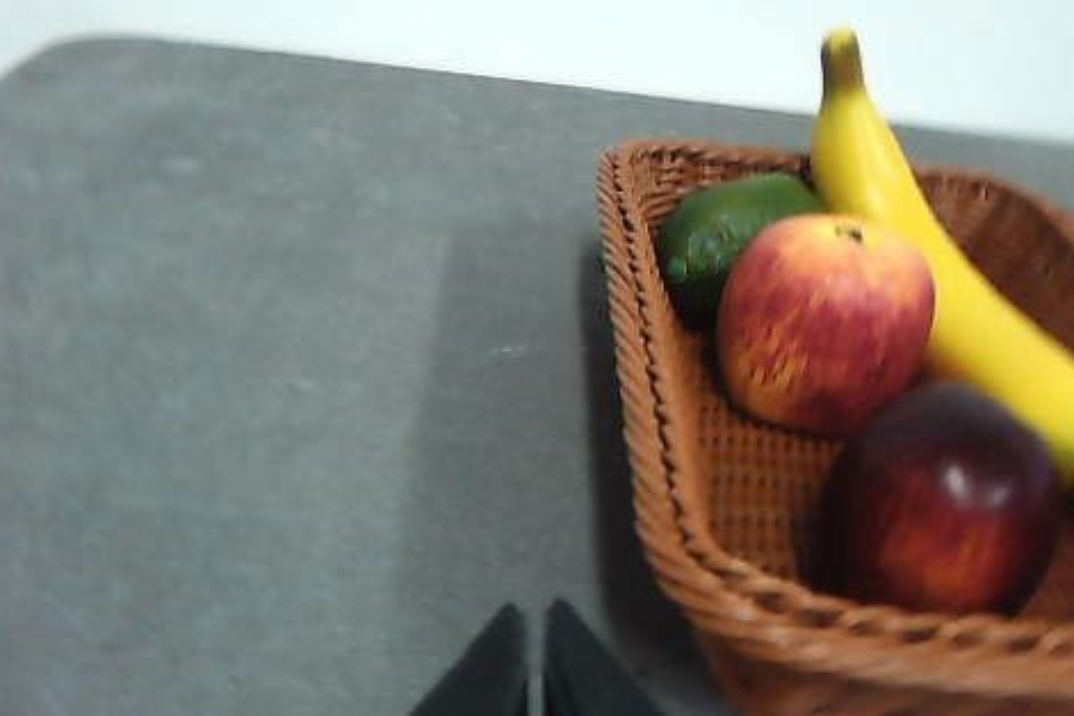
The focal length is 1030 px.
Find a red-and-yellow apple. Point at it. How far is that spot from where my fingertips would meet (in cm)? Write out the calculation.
Where the fingertips would meet: pixel (545, 633), depth ≈ 12.3 cm
Red-and-yellow apple: pixel (826, 313), depth ≈ 32.5 cm
Forward = object depth − fingertip depth = 32.5 − 12.3 = 20.2 cm
Right of the fingertips ≈ 9.0 cm
Down from the fingertips ≈ -5.2 cm
Distance = √(forward² + right² + down²) = √(20.2² + 9.0² + (-5.2)²) = 22.7 cm
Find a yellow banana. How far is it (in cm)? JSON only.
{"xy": [988, 343], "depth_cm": 35.8}
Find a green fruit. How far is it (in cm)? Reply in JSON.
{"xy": [710, 229], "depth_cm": 38.7}
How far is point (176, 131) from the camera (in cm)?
55.5
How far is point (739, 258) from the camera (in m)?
0.350
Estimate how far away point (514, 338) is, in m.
0.413
